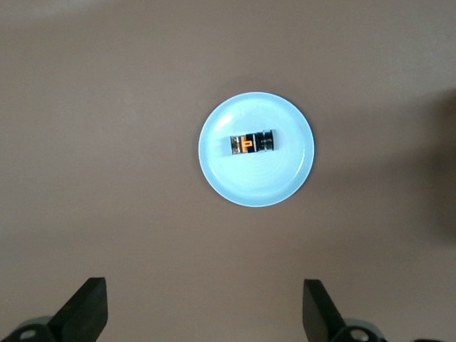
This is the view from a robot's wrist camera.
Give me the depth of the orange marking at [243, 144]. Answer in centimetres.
The camera is 52 centimetres from the orange marking at [243, 144].
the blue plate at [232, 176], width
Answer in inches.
Close to 7 inches.
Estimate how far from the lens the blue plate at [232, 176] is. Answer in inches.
Depth: 22 inches.
